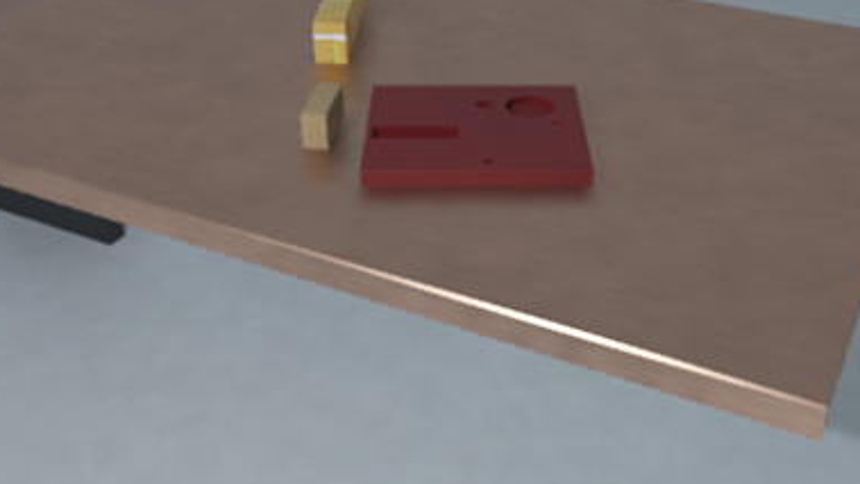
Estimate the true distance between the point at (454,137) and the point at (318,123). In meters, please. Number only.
0.12
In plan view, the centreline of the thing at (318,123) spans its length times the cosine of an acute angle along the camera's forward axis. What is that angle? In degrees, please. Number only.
9
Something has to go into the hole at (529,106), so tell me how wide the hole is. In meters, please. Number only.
0.05
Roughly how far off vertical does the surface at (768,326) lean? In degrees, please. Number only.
90
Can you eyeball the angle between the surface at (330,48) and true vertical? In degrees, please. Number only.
0
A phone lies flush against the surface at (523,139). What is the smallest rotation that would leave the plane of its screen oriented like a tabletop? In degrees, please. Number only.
0
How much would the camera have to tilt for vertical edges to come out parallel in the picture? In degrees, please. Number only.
33
